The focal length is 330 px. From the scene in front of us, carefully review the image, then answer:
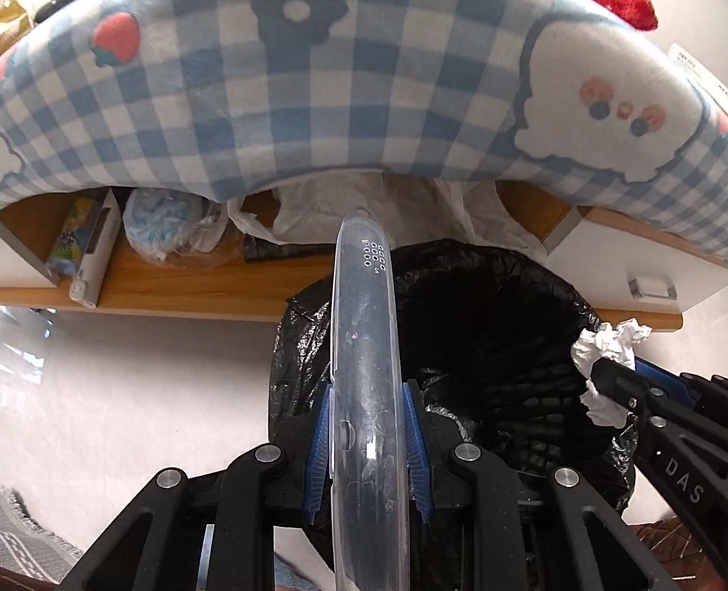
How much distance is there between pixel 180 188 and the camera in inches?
5.15

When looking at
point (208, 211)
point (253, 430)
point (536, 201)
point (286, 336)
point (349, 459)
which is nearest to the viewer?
point (349, 459)

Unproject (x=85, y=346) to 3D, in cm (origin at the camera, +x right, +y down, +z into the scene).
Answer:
(-49.7, 8.2, 42.5)

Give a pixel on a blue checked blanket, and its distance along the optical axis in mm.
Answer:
(315, 81), 96 mm

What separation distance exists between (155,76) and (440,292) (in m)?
0.232

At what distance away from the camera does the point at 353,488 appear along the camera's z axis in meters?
0.085

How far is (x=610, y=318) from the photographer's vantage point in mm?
348

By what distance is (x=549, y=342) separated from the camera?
273 millimetres

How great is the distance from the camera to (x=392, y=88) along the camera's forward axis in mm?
100

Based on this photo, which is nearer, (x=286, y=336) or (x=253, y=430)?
(x=286, y=336)

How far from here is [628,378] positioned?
11.4 cm

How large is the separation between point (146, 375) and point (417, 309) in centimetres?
42.9

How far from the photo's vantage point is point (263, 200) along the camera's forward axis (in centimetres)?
30.5

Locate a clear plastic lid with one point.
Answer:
(363, 369)

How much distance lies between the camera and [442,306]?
0.900 ft

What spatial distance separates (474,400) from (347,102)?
1.309 feet

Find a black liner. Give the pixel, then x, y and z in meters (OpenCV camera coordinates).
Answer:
(503, 305), at (0.123, 0.008, 0.272)

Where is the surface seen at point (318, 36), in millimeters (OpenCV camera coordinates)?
(-14, -82, 80)

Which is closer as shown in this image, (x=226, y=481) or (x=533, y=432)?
(x=226, y=481)

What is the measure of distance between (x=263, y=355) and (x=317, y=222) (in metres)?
0.241
